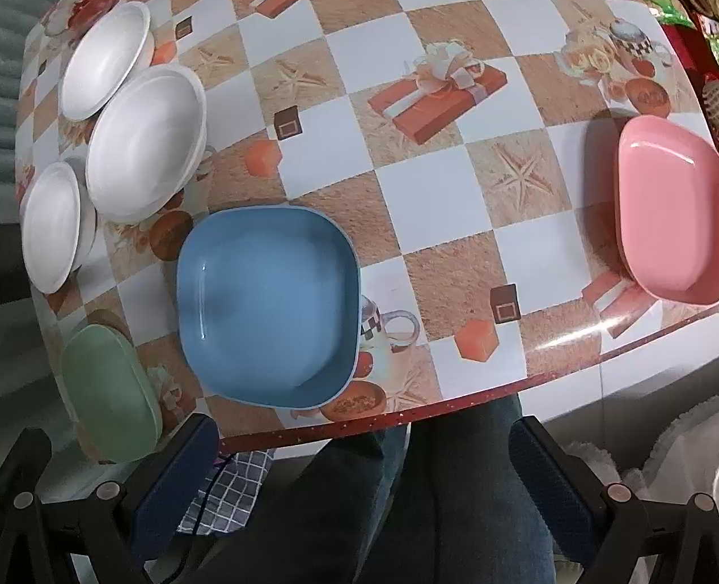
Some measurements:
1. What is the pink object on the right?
A shallow dish
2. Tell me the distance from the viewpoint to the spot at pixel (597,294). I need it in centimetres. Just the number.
22.9
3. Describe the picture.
Several bowls and colored dishes sit on a table with a checkered, printed cover, with a person's legs and two dark gripper fingers at the bottom.
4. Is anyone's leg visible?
Yes, in dark trousers
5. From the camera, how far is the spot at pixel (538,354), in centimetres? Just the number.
23.9
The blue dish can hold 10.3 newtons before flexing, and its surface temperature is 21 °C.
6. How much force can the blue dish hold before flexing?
10.3 newtons
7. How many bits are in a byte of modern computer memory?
Eight
